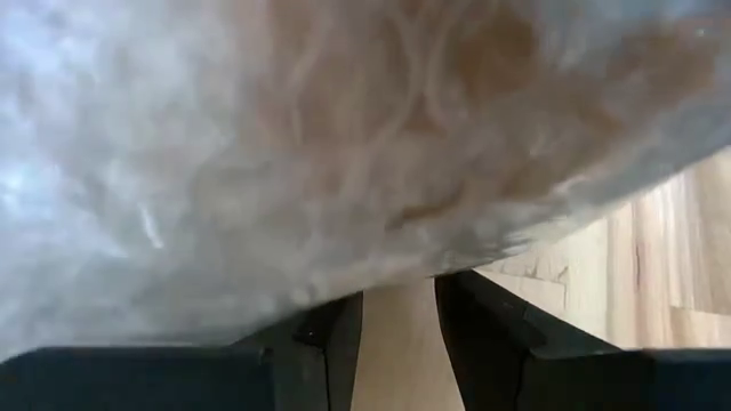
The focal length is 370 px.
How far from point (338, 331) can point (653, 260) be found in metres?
0.151

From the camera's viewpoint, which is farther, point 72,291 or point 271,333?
point 72,291

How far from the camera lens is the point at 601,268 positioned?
0.147 metres

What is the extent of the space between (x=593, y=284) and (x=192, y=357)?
0.500ft

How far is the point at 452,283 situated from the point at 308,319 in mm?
38

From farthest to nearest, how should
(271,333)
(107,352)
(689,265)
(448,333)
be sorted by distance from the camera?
1. (689,265)
2. (448,333)
3. (271,333)
4. (107,352)

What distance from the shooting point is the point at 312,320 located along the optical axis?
0.221 feet

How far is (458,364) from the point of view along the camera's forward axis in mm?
86

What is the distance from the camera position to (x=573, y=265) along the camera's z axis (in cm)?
14.5

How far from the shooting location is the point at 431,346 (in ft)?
0.411

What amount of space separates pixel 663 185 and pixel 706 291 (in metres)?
0.048

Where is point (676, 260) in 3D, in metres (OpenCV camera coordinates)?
(0.130, 0.022, 0.155)

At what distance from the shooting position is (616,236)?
0.499ft

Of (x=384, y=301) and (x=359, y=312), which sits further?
(x=384, y=301)

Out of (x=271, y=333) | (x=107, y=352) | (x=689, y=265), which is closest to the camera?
(x=107, y=352)

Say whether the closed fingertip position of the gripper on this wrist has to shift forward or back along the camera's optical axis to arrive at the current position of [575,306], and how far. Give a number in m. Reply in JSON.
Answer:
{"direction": "forward", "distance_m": 0.030}

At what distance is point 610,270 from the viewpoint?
0.147 meters

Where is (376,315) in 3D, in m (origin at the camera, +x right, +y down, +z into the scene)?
(0.003, 0.036, 0.124)

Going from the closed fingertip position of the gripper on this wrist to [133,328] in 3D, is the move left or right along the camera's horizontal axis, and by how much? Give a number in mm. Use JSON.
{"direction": "left", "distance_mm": 80}

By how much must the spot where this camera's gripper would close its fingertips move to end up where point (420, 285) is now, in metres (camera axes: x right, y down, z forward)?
(0.008, 0.008, 0.020)

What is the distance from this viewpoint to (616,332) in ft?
0.460

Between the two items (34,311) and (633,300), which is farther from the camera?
(633,300)

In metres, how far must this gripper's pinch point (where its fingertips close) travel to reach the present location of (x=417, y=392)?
0.043

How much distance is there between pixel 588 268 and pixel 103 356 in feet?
0.520

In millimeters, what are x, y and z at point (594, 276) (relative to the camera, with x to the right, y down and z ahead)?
(89, 27, 145)

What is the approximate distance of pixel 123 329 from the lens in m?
0.107

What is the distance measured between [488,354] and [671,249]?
13.6 cm
